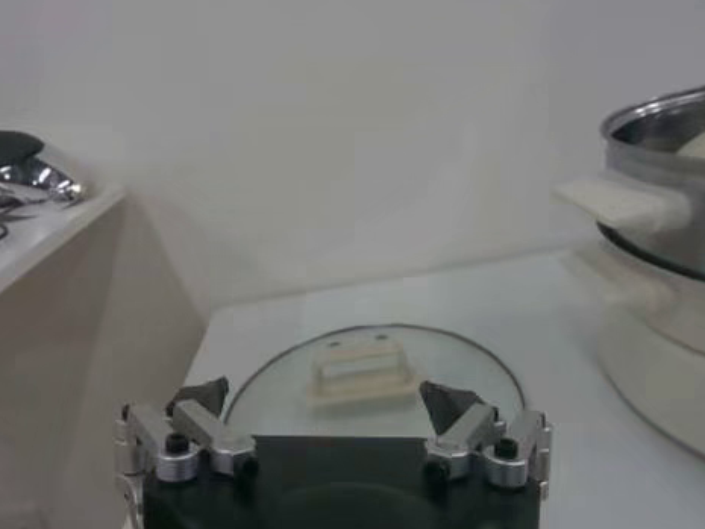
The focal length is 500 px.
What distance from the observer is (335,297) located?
681 mm

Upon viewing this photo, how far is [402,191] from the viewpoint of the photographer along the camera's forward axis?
67.0 centimetres

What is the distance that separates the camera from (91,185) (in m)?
0.626

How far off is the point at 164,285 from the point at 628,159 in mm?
595

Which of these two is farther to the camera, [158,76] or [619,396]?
[158,76]

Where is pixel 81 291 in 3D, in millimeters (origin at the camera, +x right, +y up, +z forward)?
(-405, -41, 708)

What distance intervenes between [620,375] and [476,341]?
0.479 ft

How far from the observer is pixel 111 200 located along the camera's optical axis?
1.996 feet

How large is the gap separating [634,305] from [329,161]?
1.325 feet

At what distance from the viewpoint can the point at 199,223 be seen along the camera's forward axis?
678mm

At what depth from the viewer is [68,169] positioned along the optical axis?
1.968 feet

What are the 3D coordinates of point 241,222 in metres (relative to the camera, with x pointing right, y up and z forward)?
(-0.154, 0.058, 0.679)

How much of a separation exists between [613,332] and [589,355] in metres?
0.065

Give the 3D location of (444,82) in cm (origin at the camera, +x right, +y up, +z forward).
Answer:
(11.1, 22.0, 61.7)

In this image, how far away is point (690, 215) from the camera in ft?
1.021

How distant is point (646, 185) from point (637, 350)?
0.136 m

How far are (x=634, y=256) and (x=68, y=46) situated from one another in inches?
25.34

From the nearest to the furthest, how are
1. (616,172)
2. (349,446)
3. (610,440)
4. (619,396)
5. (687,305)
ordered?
(349,446)
(687,305)
(616,172)
(610,440)
(619,396)

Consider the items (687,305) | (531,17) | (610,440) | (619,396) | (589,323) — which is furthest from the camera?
(531,17)

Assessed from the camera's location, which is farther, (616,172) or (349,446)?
(616,172)

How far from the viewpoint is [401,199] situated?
67.3 cm

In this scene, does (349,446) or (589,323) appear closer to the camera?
(349,446)

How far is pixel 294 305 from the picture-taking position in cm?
68.2
